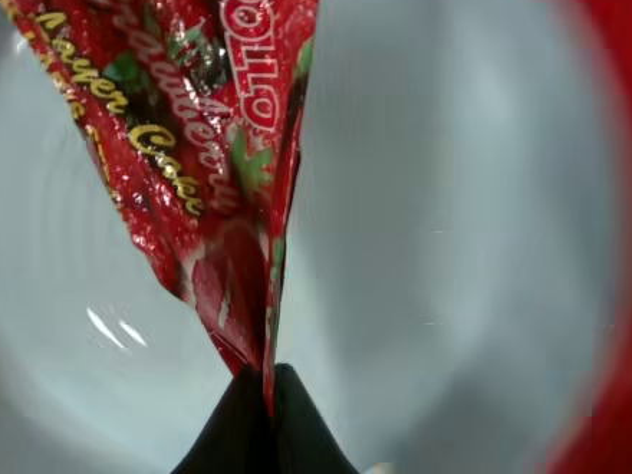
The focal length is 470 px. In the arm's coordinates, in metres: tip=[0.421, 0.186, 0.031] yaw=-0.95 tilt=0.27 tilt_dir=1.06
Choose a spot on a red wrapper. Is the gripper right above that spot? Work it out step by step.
Red wrapper: at (170, 36)
Going straight down, the gripper lands at: (278, 326)
Error right in the picture ≈ -0.014 m
Error up in the picture ≈ 0.067 m
Picture right, in the arm's axes = (cos(yaw), sin(yaw)) = (cos(-0.95), sin(-0.95)) = (0.582, -0.813)
Picture up, in the arm's axes = (-sin(yaw), cos(yaw)) = (0.813, 0.582)
Move = error right * picture right + error up * picture up = -0.014 * (0.582, -0.813) + 0.067 * (0.813, 0.582) = (0.046, 0.050) m
Target = tip + move = (0.421, 0.186) + (0.046, 0.050) = (0.467, 0.236) m
Length of the move = sqrt(0.046^2 + 0.050^2) = 0.068 m
Lined up (within 0.02 m)? 0.068 >= 0.02, so no
